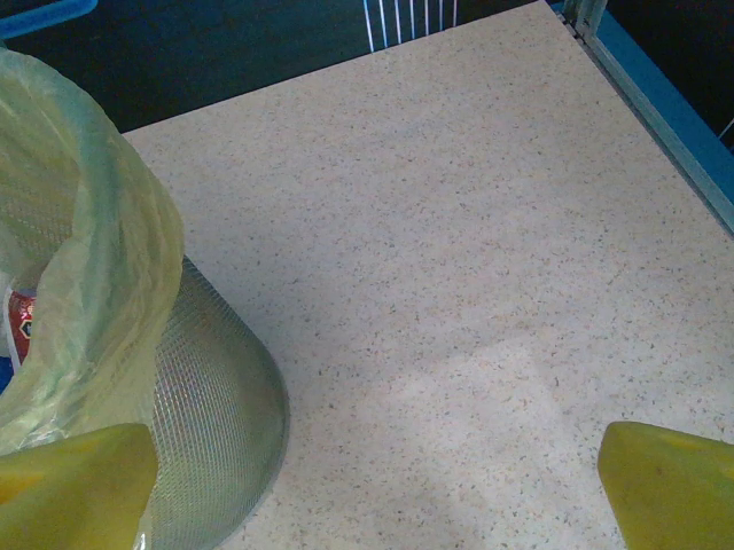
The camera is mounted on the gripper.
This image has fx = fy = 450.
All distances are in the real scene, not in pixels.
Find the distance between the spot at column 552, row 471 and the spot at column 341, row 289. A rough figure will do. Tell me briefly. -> It comes to 24 cm.
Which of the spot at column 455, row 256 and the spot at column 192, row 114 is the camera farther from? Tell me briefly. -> The farther one is the spot at column 192, row 114.
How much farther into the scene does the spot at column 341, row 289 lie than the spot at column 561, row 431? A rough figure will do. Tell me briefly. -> Looks like 8 cm.
